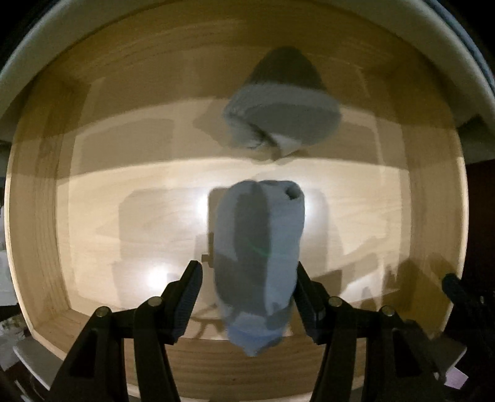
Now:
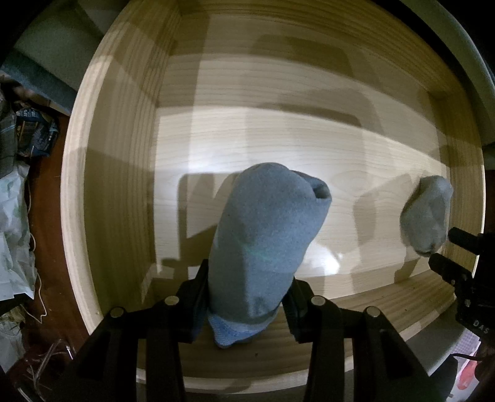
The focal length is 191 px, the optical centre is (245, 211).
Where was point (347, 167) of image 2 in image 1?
[174, 217]
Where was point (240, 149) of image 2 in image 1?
[97, 212]
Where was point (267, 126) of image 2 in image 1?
[110, 191]
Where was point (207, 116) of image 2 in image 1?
[82, 189]
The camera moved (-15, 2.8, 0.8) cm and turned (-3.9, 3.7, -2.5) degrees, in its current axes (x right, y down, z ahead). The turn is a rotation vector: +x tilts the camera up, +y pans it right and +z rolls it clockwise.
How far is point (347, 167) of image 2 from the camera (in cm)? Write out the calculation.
In image 1: (174, 217)
Lens distortion: too large to triangulate
Depth by eye ~ 13.6 cm
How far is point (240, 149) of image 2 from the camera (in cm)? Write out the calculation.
In image 1: (97, 212)
Lens distortion: too large to triangulate
Depth by eye ~ 12.7 cm
